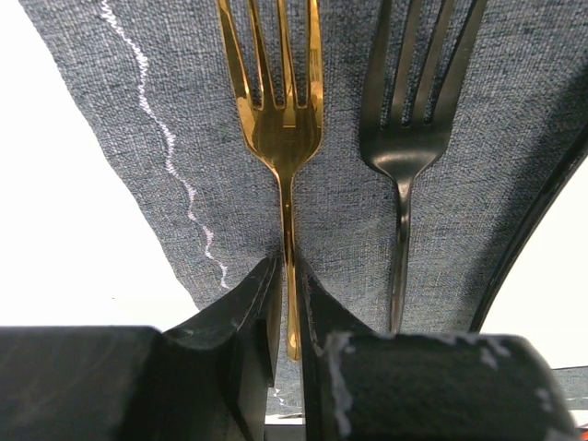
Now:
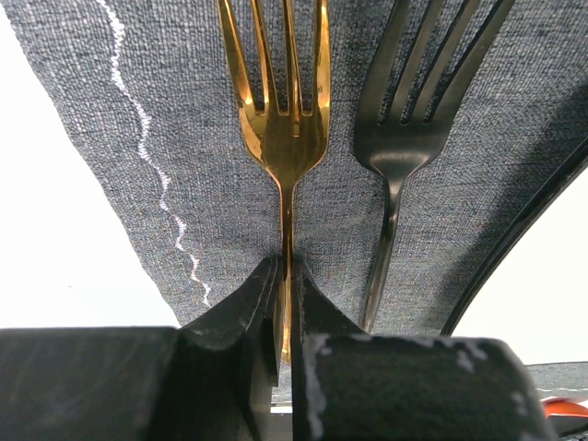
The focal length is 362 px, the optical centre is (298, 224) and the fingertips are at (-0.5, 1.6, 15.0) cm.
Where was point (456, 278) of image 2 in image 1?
[480, 277]
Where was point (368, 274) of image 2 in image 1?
[388, 275]
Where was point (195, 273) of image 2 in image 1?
[225, 280]
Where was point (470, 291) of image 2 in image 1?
[492, 287]
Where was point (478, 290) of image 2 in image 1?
[500, 286]
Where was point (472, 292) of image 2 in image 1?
[494, 289]
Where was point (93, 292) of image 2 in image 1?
[134, 303]
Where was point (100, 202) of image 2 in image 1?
[136, 216]
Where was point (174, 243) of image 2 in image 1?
[203, 251]
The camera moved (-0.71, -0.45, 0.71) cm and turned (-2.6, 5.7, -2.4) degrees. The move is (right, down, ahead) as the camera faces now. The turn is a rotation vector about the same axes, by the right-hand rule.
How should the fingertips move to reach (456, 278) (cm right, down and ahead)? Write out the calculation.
In image 1: (480, 277)
Lens distortion: small
Without the rotation = (480, 277) rotated by (2.6, -5.7, 2.4) degrees = (434, 265)
Disparity in x = 434 - 456 = -22 px
Pixels from centre = 434 - 298 = 136 px
Depth = (focal length * move right - pixels from centre * move ahead) / disparity = (362 * (-0.71) - 136 * 0.71) / (-22) = (-257.02 - 96.56) / (-22) = -353.58 / (-22) = 16.1 cm
Right of the camera = (x - centre x) * depth / focal length = (456 - 298) * 16.1 / 362 = 7.0 cm
Down from the camera = (y - centre y) * depth / focal length = (278 - 224) * 16.1 / 362 = 2.4 cm
Offset = (right, down, depth) - fingertips = (7.0, 2.4, 16.1) - (-0.5, 1.6, 15.0) = (7.5, 0.8, 1.1) cm
Between the fingers? no
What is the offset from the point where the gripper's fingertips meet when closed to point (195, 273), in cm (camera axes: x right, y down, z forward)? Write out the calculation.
In image 1: (225, 280)
Lens distortion: small
Without the rotation = (225, 280) rotated by (2.6, -5.7, 2.4) degrees = (185, 261)
Disparity in y = 261 - 273 = -12 px
Pixels from centre = 261 - 224 = 37 px
Depth = (focal length * move down - pixels from centre * move ahead) / disparity = (362 * (-0.45) - 37 * 0.71) / (-12) = (-162.9 - 26.27) / (-12) = -189.17 / (-12) = 15.8 cm
Right of the camera = (x - centre x) * depth / focal length = (195 - 298) * 15.8 / 362 = -4.5 cm
Down from the camera = (y - centre y) * depth / focal length = (273 - 224) * 15.8 / 362 = 2.1 cm
Offset = (right, down, depth) - fingertips = (-4.5, 2.1, 15.8) - (-0.5, 1.6, 15.0) = (-4.0, 0.5, 0.8) cm
Between the fingers? maybe
